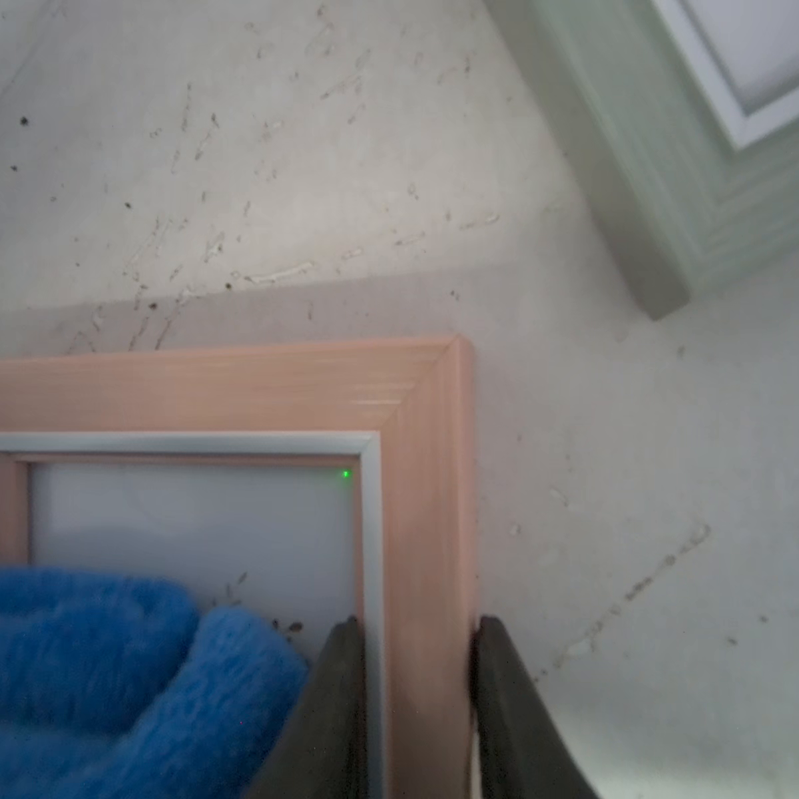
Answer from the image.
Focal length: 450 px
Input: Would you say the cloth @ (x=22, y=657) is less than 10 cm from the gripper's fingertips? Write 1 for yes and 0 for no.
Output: 1
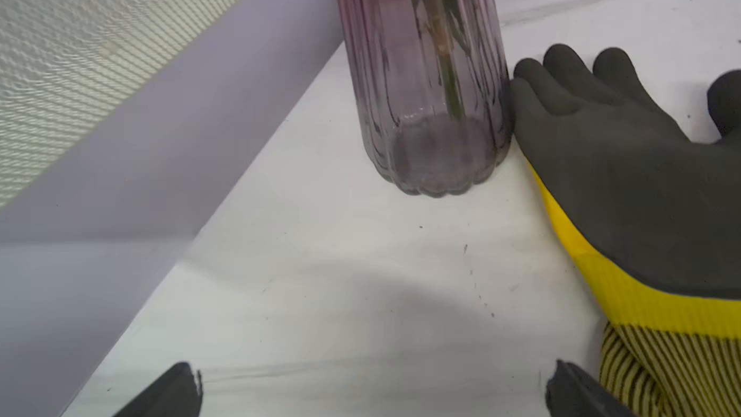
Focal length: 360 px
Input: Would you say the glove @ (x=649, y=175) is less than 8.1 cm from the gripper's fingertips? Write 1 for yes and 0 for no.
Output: 0
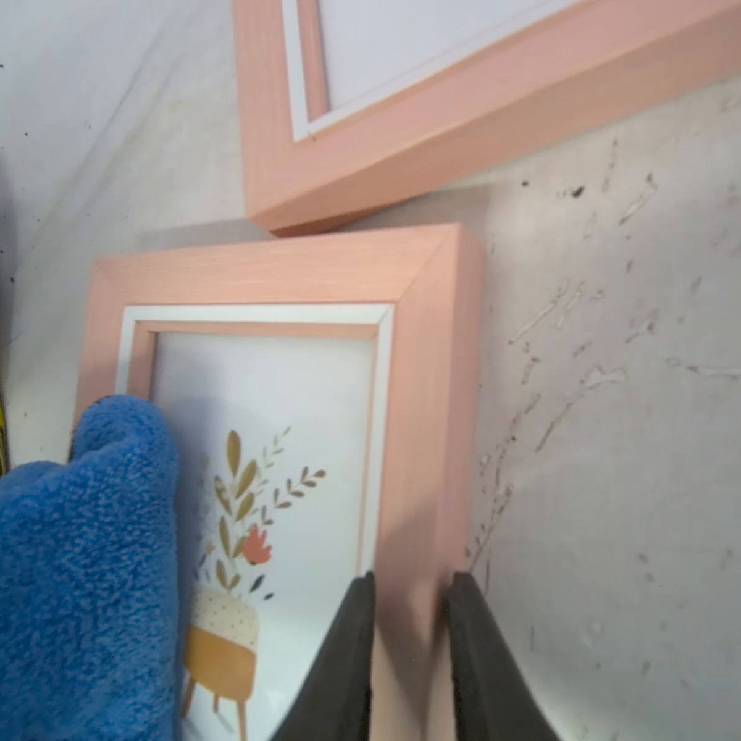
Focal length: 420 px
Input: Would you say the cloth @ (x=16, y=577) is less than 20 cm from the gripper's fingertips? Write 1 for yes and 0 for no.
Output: 1
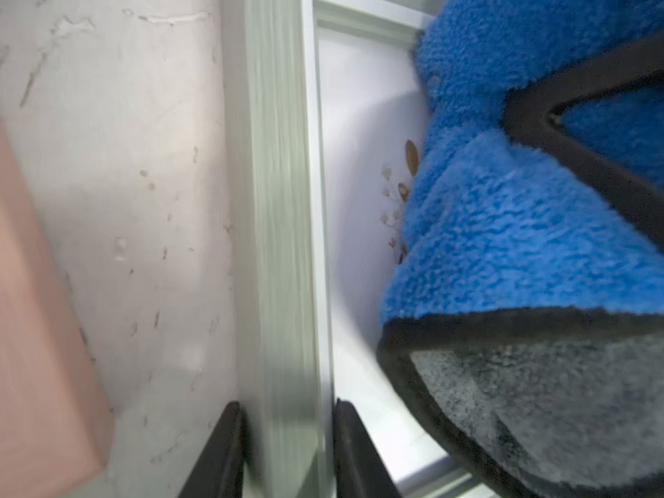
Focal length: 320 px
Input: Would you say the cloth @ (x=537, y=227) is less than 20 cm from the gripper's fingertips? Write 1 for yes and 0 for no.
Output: 1
